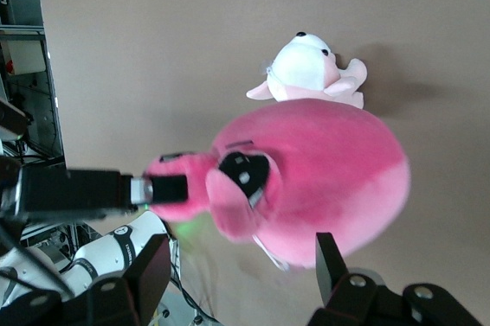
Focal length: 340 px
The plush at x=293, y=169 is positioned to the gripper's right.
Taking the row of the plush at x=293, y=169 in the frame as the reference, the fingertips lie below it.
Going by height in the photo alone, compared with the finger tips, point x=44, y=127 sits higher.
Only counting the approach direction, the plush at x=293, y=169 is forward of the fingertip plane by 4.2 inches.
